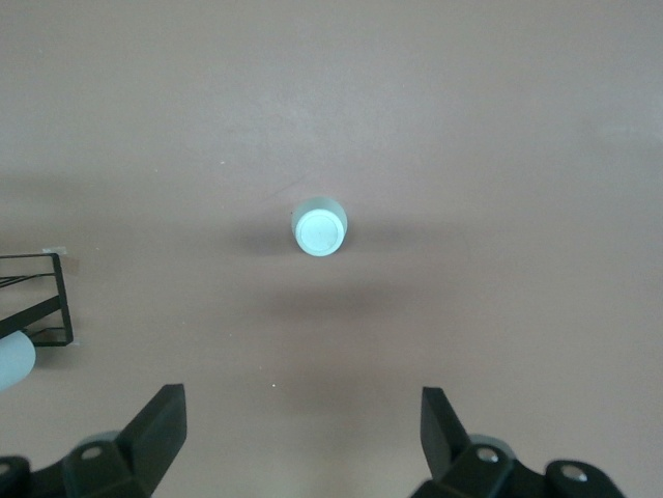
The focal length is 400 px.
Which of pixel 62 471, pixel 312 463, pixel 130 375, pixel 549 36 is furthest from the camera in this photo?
pixel 312 463

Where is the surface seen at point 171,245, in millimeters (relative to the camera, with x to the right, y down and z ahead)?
(-222, -7, 545)

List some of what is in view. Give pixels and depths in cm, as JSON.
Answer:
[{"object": "mint cup", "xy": [318, 228], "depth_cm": 46.5}]

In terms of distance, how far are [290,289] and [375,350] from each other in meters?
0.15

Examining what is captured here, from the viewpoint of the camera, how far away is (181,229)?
0.54 metres

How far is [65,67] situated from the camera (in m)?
0.50

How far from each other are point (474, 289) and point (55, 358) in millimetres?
608

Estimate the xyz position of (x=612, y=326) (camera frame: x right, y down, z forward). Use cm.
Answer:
(41.2, 11.2, 58.7)

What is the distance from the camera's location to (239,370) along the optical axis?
58.3cm

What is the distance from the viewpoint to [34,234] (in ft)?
1.76

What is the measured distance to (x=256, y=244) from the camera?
21.61 inches

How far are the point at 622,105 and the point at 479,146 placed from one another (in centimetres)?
19.7

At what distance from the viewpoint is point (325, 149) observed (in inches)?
20.78

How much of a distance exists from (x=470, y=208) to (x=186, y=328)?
0.43m

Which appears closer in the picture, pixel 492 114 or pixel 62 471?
pixel 62 471

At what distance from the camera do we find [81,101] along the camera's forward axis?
50.5 centimetres

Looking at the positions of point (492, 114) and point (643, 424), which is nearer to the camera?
point (492, 114)

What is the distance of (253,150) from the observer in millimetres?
525
